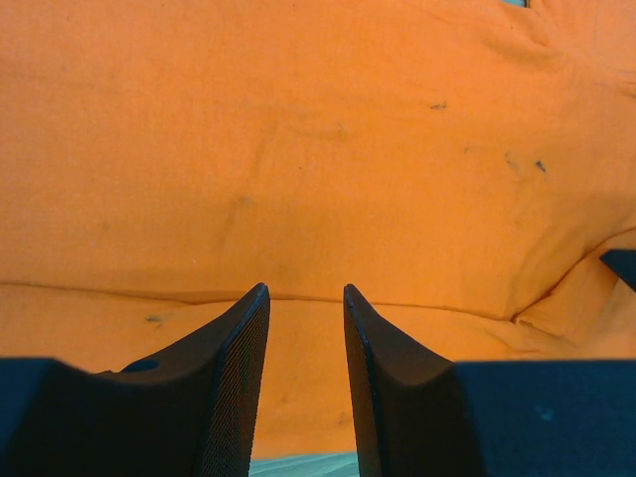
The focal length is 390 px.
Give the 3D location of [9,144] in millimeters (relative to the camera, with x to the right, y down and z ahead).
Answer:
(-157, -50, 194)

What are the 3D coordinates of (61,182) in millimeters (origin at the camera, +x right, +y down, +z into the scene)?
(-137, -32, 203)

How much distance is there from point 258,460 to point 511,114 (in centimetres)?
31.0

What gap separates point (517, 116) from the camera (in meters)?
0.303

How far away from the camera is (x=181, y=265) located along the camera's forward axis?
0.226 metres

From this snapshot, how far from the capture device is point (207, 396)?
68 millimetres

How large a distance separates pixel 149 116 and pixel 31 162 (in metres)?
0.063

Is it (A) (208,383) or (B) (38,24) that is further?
(B) (38,24)

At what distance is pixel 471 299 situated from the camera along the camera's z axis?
0.981ft

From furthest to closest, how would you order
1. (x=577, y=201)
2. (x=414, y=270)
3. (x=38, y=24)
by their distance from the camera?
1. (x=577, y=201)
2. (x=414, y=270)
3. (x=38, y=24)

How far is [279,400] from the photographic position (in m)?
0.252

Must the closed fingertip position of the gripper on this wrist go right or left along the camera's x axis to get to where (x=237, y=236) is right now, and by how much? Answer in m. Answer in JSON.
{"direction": "left", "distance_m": 0.044}

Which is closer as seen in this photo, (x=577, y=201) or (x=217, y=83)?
(x=217, y=83)

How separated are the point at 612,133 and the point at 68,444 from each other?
43.2 cm

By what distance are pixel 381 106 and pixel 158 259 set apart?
0.567 feet

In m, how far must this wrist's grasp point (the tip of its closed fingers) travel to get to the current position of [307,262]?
0.103

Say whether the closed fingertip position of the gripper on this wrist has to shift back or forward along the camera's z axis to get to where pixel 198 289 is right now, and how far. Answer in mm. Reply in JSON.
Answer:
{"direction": "forward", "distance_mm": 81}

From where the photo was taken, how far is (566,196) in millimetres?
327

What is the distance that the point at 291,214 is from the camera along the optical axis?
24.6cm

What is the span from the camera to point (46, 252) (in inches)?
7.98

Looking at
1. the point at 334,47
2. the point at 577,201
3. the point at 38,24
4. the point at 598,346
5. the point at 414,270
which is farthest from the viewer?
the point at 598,346

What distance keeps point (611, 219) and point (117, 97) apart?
0.402m

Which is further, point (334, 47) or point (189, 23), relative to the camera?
point (334, 47)

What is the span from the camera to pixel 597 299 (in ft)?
1.133

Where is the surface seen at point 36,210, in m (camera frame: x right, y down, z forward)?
(-0.148, -0.017, 0.200)

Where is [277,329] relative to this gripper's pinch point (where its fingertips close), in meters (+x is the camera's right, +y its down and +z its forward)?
(-0.021, 0.036, 0.099)

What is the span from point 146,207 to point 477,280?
23.9 cm
